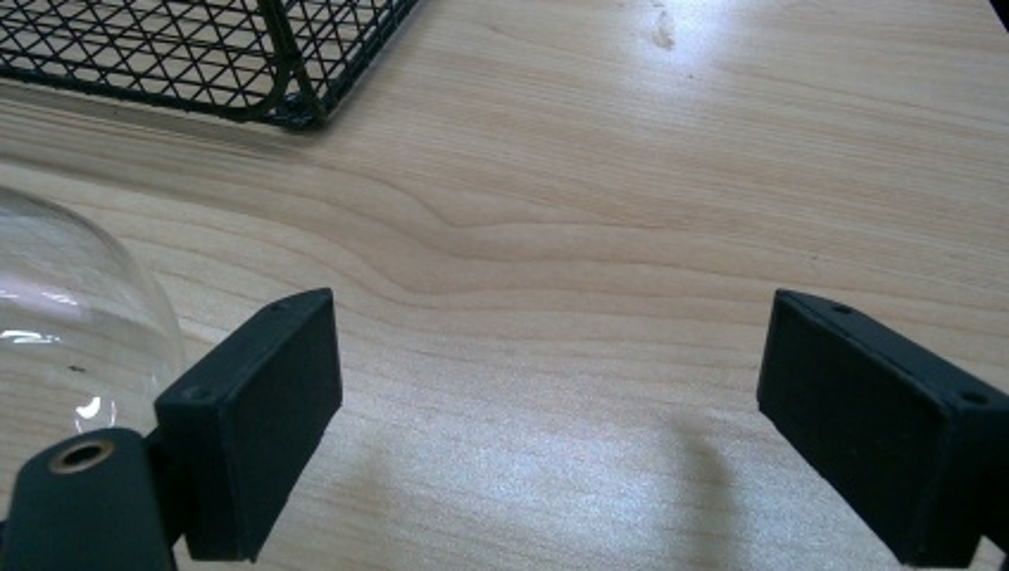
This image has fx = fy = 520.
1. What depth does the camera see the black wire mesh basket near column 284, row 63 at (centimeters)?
14.9
